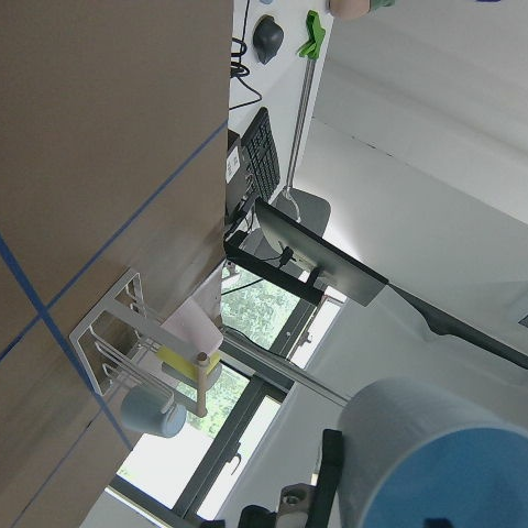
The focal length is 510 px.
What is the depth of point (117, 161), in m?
0.580
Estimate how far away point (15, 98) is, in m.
0.405
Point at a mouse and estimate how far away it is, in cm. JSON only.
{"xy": [268, 35], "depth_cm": 97.7}
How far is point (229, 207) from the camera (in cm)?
113.8
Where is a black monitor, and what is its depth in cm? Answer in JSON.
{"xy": [329, 264], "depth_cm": 113.3}
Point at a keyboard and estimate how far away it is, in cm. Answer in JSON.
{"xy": [259, 142], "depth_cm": 125.1}
